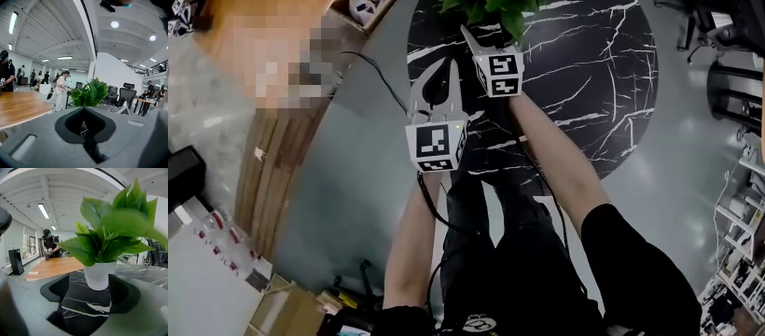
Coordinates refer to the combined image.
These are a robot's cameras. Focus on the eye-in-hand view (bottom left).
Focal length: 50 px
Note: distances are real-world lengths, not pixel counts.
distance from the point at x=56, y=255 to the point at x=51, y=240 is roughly 0.5m
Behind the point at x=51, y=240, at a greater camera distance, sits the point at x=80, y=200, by 0.2m.
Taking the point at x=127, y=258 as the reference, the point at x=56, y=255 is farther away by 0.5m.
